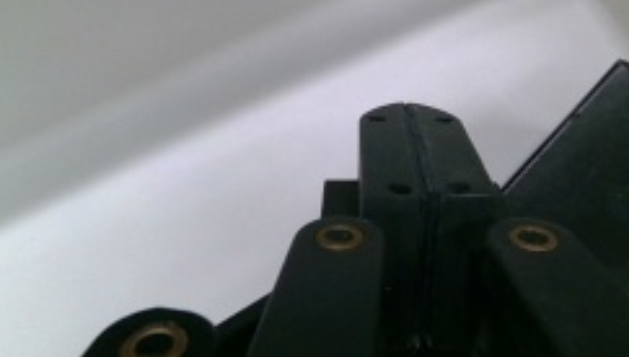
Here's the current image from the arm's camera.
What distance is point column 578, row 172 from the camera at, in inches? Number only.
3.8

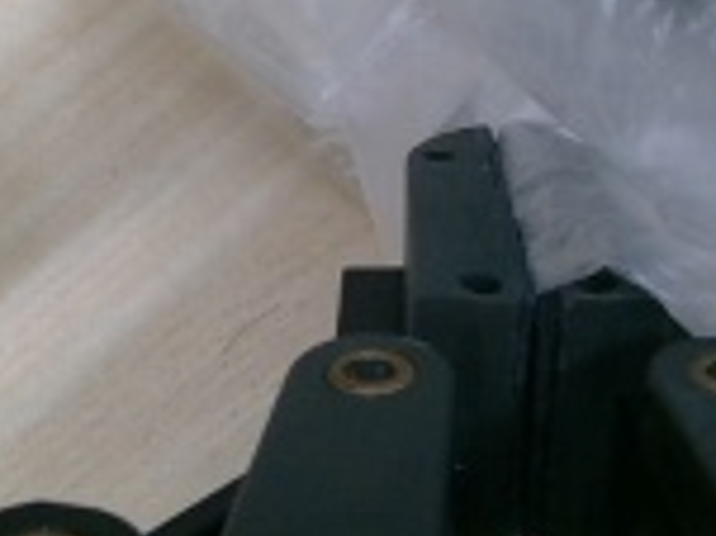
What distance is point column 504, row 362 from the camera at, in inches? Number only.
3.2

